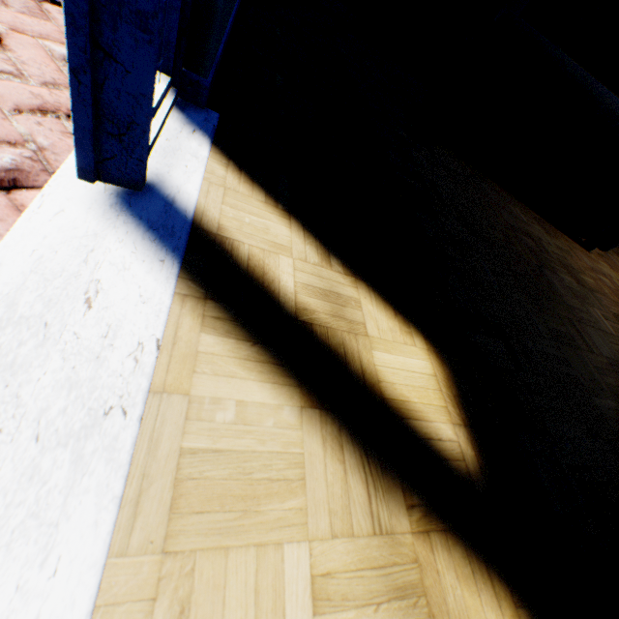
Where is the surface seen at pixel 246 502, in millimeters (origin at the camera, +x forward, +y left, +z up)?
(562, 115, -350)

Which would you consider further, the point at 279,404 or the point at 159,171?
the point at 159,171

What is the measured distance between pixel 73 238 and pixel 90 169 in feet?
0.69

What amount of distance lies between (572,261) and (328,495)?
3348 mm

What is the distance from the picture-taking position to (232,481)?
571 millimetres

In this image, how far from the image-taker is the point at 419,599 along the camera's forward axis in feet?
1.97

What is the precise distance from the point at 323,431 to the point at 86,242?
0.70 m

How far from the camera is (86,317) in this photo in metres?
0.61

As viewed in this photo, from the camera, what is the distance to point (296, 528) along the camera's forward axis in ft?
1.89

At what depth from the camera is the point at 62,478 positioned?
465 mm

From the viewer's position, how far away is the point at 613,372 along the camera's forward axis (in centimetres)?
174

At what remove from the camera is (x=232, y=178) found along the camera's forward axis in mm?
1129

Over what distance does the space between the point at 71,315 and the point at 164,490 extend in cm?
38

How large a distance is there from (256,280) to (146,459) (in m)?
0.51

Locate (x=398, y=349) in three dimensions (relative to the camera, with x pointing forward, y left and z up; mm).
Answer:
(1004, -290, -130)

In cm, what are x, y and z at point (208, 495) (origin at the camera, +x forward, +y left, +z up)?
(54, 18, -33)

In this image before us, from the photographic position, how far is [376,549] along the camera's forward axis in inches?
24.3

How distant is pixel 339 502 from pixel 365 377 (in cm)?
32

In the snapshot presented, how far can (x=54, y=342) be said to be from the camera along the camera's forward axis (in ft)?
1.85

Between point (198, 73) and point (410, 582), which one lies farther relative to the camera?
point (198, 73)

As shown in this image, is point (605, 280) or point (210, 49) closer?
point (210, 49)

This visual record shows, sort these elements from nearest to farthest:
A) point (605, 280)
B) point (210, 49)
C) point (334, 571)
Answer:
point (334, 571) < point (210, 49) < point (605, 280)

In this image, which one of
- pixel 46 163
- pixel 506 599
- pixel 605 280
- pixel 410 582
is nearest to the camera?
pixel 410 582
